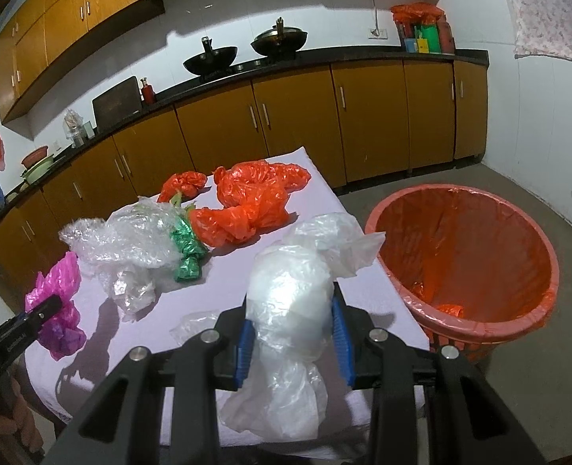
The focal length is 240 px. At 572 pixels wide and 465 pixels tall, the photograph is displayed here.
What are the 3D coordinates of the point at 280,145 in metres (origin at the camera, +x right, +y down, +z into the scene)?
(-0.031, -0.425, 1.133)

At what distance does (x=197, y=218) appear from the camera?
0.929ft

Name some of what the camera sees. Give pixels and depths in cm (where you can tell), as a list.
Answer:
- small clear bag [193, 325]
- white translucent plastic bag [288, 309]: 9.3 cm
- green bag [187, 250]: 28.5 cm
- orange trash bin [474, 258]: 33.3 cm

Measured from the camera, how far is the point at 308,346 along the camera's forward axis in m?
0.096

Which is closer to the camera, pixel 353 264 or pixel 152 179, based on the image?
pixel 353 264

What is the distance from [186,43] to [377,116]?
4.322ft

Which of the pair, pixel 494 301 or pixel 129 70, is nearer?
pixel 494 301

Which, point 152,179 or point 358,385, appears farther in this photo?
point 152,179

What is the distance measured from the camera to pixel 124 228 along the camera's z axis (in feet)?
0.819

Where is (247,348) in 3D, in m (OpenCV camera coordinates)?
(-0.014, 0.042, 0.080)

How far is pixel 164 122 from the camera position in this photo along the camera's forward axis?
975 mm

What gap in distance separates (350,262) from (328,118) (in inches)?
44.38

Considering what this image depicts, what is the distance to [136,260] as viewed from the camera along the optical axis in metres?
0.247

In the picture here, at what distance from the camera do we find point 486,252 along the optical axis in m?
0.308

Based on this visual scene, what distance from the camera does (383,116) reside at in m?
1.099

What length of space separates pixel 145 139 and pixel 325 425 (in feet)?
4.194

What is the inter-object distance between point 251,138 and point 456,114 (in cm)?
123.6

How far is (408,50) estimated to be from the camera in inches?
46.01
